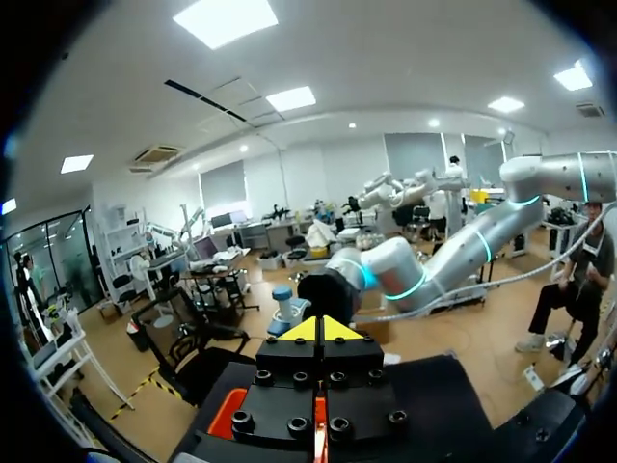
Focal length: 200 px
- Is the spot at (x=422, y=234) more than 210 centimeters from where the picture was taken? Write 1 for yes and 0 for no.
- 1
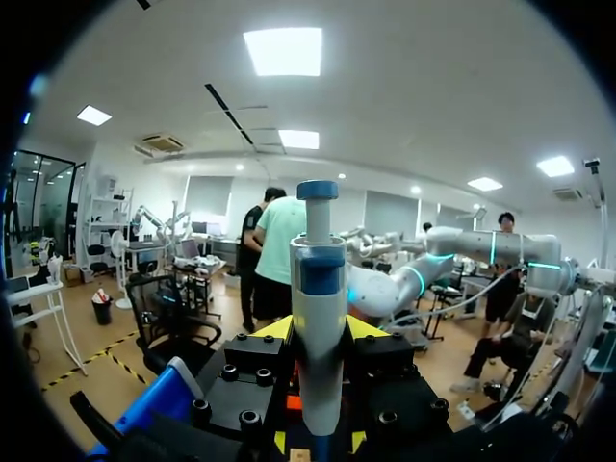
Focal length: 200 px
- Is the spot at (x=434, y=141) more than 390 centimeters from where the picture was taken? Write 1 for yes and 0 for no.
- 0
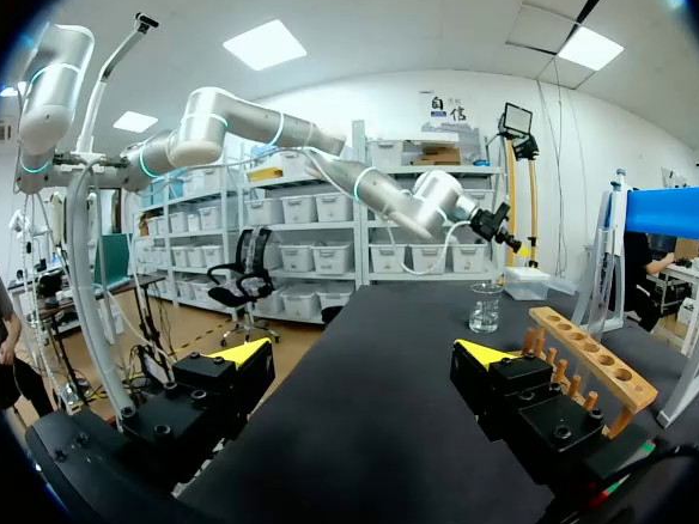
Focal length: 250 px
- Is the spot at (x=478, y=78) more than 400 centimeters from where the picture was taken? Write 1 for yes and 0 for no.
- 0
